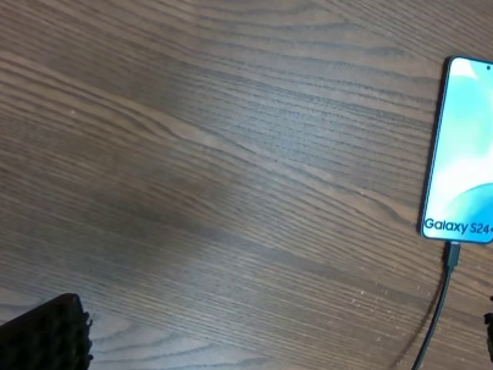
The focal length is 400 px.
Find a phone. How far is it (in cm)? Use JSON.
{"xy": [485, 83], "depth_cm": 33.7}
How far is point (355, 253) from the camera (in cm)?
34.0
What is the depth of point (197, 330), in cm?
32.0
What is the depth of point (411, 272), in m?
0.353
